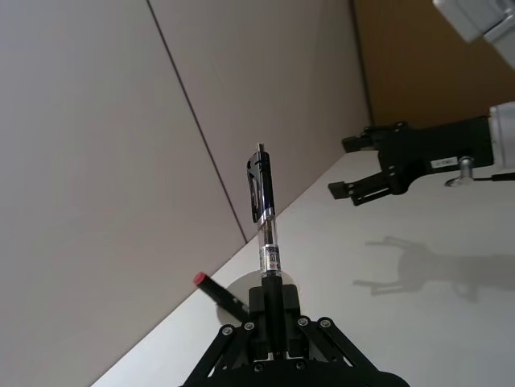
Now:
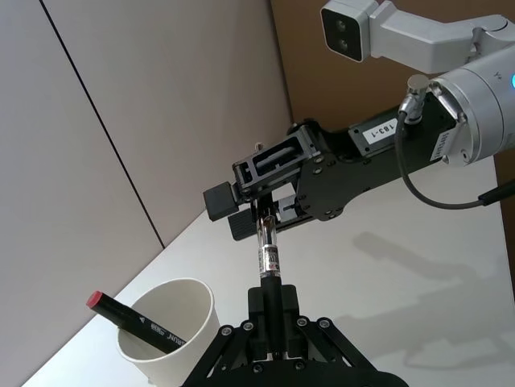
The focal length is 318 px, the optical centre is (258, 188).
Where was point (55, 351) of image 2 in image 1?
[157, 321]
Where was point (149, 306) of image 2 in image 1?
[239, 290]
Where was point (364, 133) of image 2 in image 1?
moved
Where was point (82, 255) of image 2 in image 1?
[181, 243]
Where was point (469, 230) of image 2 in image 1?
out of view
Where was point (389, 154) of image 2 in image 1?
moved
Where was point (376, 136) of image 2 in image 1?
moved
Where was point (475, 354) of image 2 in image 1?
out of view
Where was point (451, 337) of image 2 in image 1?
out of view
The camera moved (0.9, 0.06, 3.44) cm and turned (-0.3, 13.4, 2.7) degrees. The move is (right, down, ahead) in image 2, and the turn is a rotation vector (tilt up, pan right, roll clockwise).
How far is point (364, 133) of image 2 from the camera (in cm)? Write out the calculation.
In image 1: it moved, so can't triangulate
Depth ≈ 17.6 cm
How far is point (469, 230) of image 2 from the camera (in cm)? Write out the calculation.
In image 1: out of view, so can't triangulate
Depth ≈ 46.7 cm
